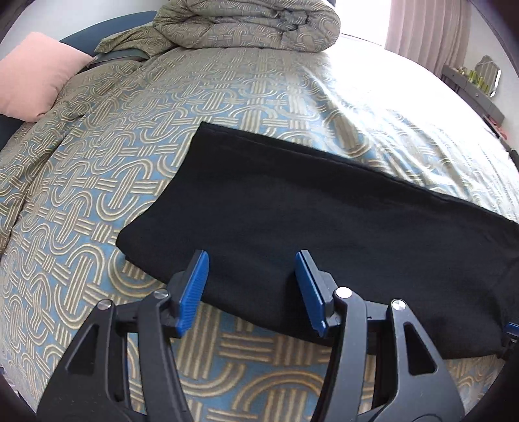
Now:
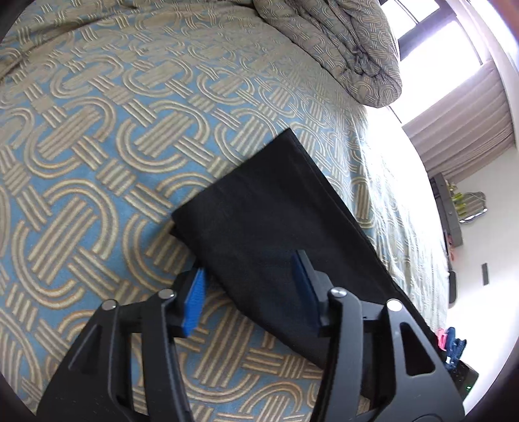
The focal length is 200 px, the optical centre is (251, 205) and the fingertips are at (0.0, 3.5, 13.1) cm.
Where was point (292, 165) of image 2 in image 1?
[220, 148]
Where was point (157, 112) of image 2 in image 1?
[116, 177]
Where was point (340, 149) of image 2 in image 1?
[298, 101]
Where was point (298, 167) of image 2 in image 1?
[228, 146]
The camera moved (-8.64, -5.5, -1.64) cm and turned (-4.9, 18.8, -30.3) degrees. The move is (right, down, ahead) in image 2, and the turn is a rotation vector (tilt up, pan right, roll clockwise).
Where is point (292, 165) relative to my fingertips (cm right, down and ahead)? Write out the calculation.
Same point in image 1: (220, 148)
Lens distortion: small
Without the rotation = (220, 148) rotated by (4.9, -18.8, 30.3) degrees = (191, 97)
Shift in x = 191 − 292 = -101 px
Pixels from centre = 191 − 251 = -60 px
Depth = (focal length × move right − pixels from centre × move ahead) / shift = (200 × (-8.64) − (-60) × (-1.64)) / (-101) = (-1728 − 98.4) / (-101) = -1826.4 / (-101) = 18.1 cm
Right of the camera ≈ 3.9 cm
Down from the camera ≈ -3.7 cm
Offset = (right, down, depth) − fingertips = (3.9, -3.7, 18.1) − (0.0, 3.5, 13.1) = (3.9, -7.2, 5.0) cm
Would the fingertips close on that exact spot? no
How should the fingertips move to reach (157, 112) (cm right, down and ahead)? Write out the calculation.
Same point in image 1: (116, 177)
Lens distortion: too large to triangulate
Depth ≈ 15.0 cm
Right of the camera ≈ -8.4 cm
Down from the camera ≈ -8.3 cm
Offset = (right, down, depth) − fingertips = (-8.4, -8.3, 15.0) − (0.0, 3.5, 13.1) = (-8.4, -11.8, 1.9) cm
Would the fingertips close on that exact spot? no
